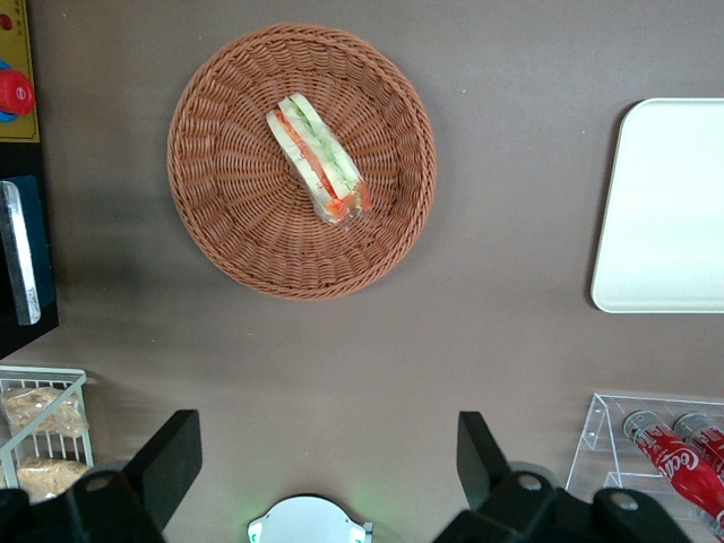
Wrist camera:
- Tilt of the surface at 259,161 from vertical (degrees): 87
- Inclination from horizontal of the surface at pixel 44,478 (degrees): 5
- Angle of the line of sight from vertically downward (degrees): 18
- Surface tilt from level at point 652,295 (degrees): 2
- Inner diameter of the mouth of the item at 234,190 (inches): 10.8
